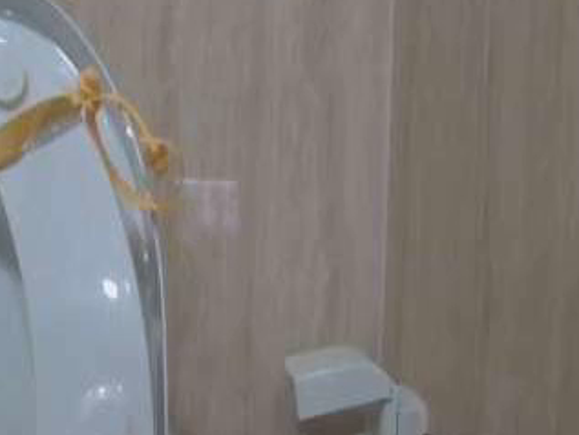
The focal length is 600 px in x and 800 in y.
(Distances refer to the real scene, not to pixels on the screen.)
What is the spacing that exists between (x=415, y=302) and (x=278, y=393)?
7.99 inches

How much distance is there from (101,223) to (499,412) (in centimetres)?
35.7

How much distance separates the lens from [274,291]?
0.78 meters

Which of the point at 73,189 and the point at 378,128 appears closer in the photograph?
the point at 73,189

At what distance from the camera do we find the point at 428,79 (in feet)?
2.32

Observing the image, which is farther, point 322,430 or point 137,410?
point 322,430

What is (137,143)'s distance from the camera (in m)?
0.43

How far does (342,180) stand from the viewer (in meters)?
0.80

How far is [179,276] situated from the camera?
76.1 cm

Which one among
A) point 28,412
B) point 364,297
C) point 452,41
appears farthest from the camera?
point 364,297

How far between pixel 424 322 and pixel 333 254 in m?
0.16

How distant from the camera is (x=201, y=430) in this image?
0.75 meters

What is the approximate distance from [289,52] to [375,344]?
316 millimetres

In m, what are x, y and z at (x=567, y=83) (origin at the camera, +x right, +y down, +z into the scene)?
(0.209, -0.075, 0.459)

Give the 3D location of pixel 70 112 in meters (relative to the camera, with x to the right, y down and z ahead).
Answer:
(-0.160, -0.057, 0.427)

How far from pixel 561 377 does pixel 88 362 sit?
34.2cm

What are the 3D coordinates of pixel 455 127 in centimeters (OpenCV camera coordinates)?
(17.4, -7.1, 63.5)

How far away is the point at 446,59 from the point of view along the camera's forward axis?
66.5 cm

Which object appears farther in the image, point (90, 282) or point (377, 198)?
point (377, 198)

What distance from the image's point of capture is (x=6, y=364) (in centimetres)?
46.7

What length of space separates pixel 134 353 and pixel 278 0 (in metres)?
0.51

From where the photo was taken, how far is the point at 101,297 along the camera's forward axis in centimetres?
40.0

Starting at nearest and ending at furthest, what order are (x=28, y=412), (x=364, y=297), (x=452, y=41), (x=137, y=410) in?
(x=137, y=410)
(x=28, y=412)
(x=452, y=41)
(x=364, y=297)
